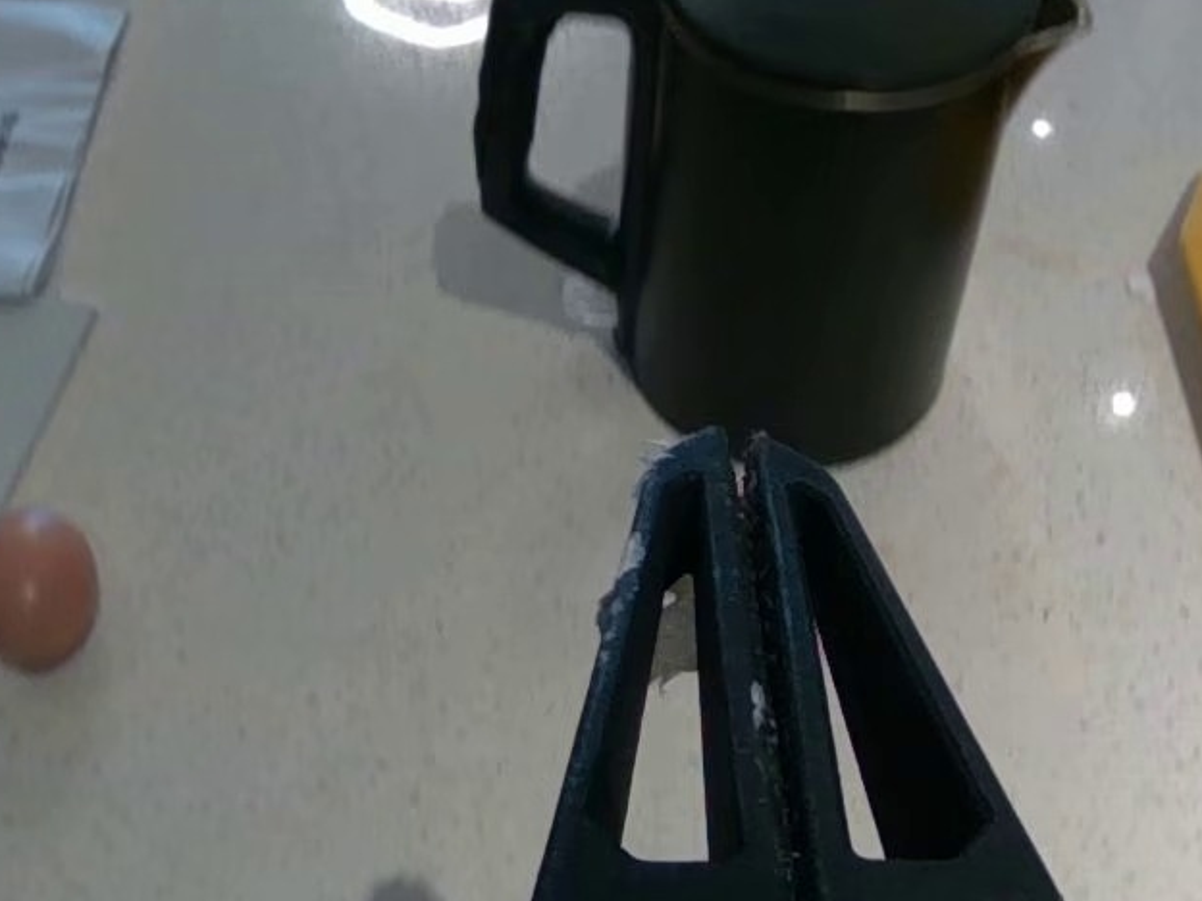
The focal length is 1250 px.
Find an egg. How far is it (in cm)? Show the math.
Location: (33, 566)
Edges: (31, 507), (31, 670)
Apparent size = 670 - 507 = 163 px
True size ≈ 5.9 cm
Depth = focal length × true size / apparent size = 1250 × 5.9 / 163 = 45.2 cm
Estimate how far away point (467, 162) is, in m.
0.585
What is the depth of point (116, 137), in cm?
58.1
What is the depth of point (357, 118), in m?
0.596
